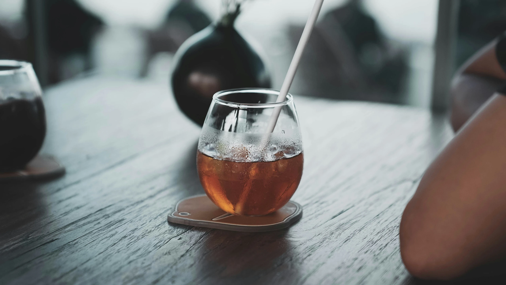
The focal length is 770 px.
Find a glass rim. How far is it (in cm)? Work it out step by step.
Location: (251, 105)
Opposite edges: (212, 97), (292, 99)
Apparent span = sqrt((292 - 212)^2 + (99 - 97)^2) = 80 px
True span: about 6.9 cm
Depth = focal length * true span / apparent span = 770 * 6.9 / 80 = 66.4 cm
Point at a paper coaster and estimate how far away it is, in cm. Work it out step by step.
Location: (231, 222)
Opposite edges: (170, 213), (298, 219)
Apparent span = sqrt((298 - 170)^2 + (219 - 213)^2) = 128 px
True span: about 11.3 cm
Depth = focal length * true span / apparent span = 770 * 11.3 / 128 = 68.0 cm
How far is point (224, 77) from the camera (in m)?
0.905
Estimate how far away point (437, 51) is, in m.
1.173
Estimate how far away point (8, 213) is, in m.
0.689
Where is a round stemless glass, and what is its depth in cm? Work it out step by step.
Location: (249, 152)
Opposite edges: (249, 88), (250, 215)
Apparent span = sqrt((250 - 249)^2 + (215 - 88)^2) = 127 px
True span: about 10.7 cm
Depth = focal length * true span / apparent span = 770 * 10.7 / 127 = 64.9 cm
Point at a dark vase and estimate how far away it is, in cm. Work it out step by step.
Location: (214, 68)
Opposite edges: (174, 96), (248, 43)
Apparent span = sqrt((248 - 174)^2 + (96 - 43)^2) = 91 px
True span: about 10.9 cm
Depth = focal length * true span / apparent span = 770 * 10.9 / 91 = 92.2 cm
